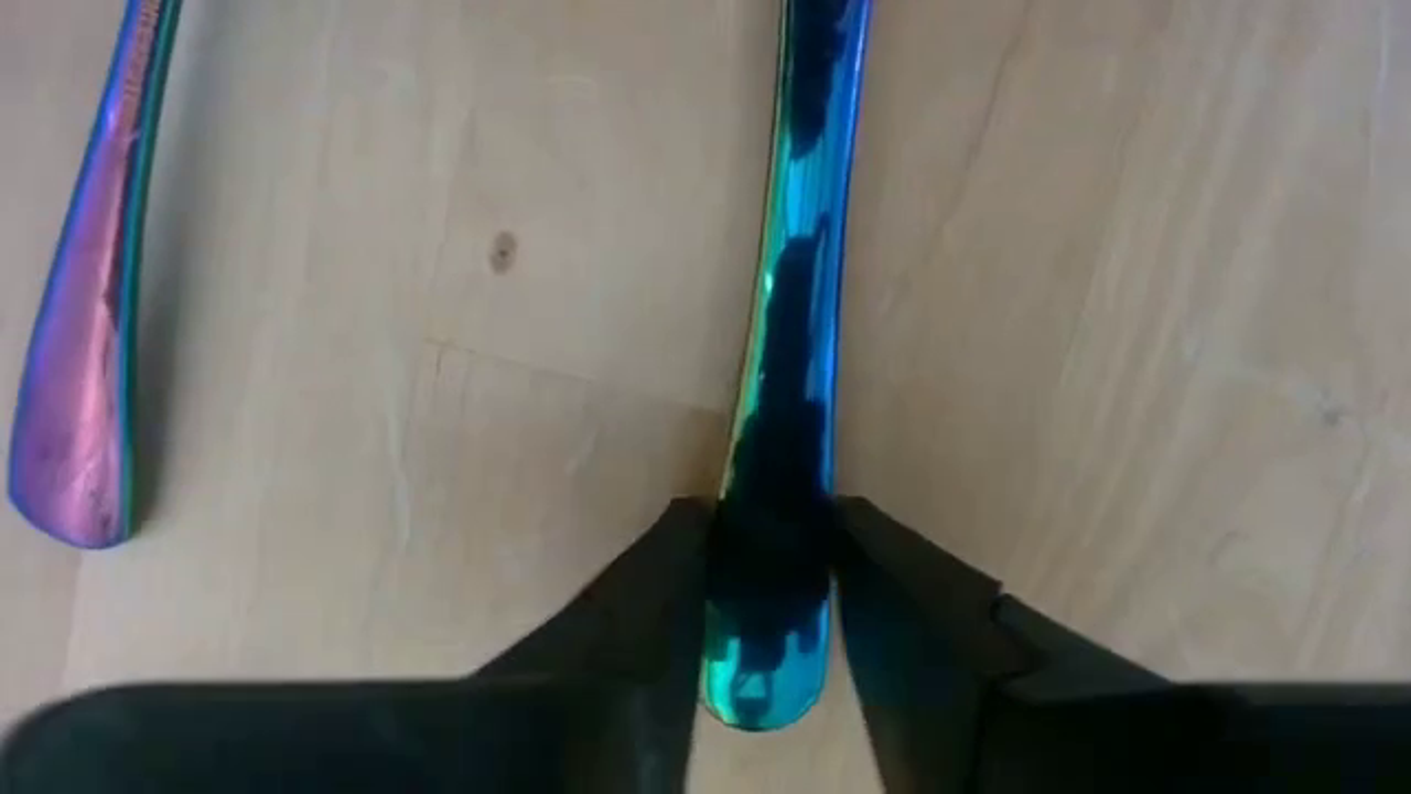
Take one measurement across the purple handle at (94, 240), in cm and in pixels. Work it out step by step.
Real size: about 6.9 cm
Edge pixels: (67, 542), (111, 63)
Size in pixels = sqrt((111 - 67)^2 + (542 - 63)^2) = 481 px
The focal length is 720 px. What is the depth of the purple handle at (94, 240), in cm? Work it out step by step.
Depth = focal length * real size / size in pixels = 720 * 6.9 / 481 = 10.3 cm
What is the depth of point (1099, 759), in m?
0.046
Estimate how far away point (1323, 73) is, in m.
0.094
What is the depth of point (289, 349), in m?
0.104
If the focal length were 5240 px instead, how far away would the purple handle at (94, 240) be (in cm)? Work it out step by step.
Depth = focal length * real size / size in pixels = 5240 * 6.9 / 481 = 75.2 cm
